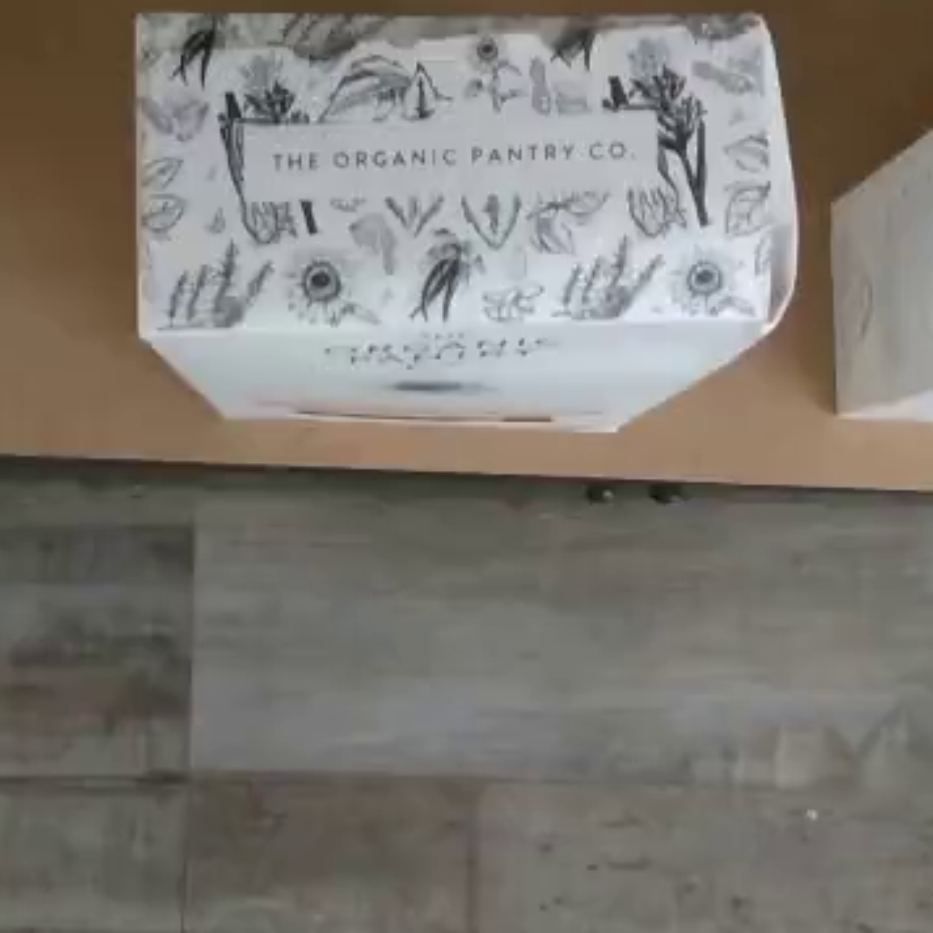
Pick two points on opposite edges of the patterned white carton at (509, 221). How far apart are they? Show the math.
True size ~ 12.2 cm
Edge pixels: (139, 219), (794, 223)
Apparent size = sqrt((794 - 139)**2 + (223 - 219)**2) = 655 px
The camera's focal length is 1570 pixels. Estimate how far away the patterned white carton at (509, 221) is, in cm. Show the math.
Distance = focal length * true size / apparent size = 1570 * 12.2 / 655 = 29.2 cm
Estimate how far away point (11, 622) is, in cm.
55.0
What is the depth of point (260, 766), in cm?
53.7
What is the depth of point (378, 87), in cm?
29.8
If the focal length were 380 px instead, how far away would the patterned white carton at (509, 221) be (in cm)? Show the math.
Distance = focal length * true size / apparent size = 380 * 12.2 / 655 = 7.1 cm
